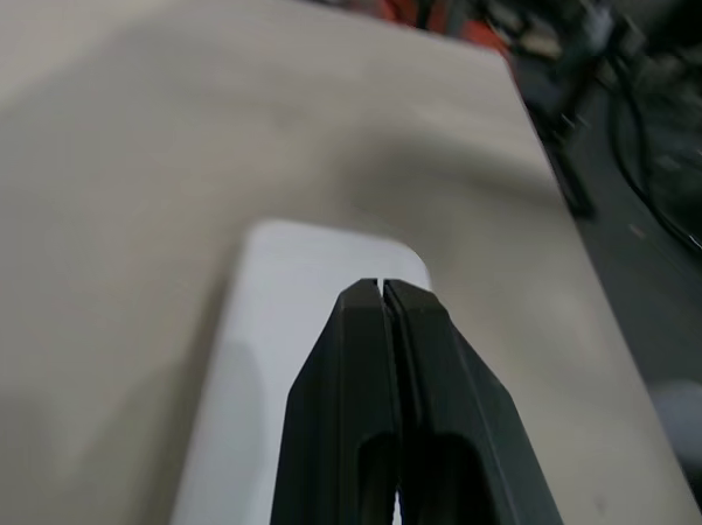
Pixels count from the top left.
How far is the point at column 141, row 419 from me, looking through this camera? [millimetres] 153 millimeters
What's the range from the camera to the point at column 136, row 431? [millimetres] 150 millimeters
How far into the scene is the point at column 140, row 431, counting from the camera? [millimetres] 150 millimeters
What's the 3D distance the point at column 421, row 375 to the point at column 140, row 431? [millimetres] 123 millimeters
